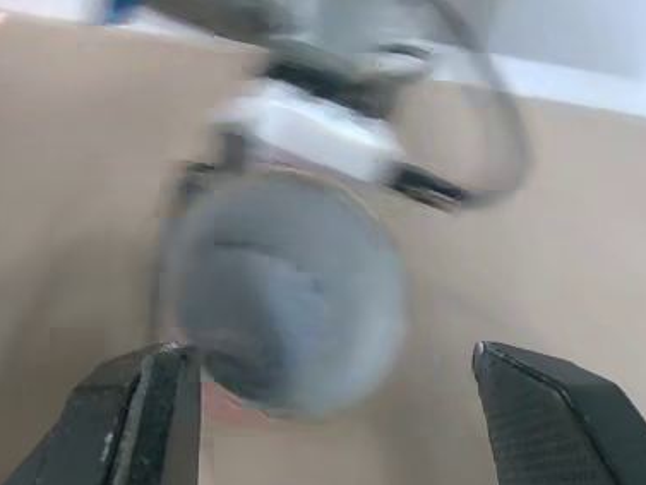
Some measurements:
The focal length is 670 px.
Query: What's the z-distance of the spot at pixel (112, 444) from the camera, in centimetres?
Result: 6.5
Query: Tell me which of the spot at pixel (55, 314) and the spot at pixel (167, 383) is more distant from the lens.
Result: spot at pixel (55, 314)
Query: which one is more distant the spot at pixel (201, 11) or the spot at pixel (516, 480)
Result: spot at pixel (201, 11)
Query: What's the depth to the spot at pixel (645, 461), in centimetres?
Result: 6.8
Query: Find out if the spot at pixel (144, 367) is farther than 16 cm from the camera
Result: No
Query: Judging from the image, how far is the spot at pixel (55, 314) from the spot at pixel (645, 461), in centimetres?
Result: 29.4
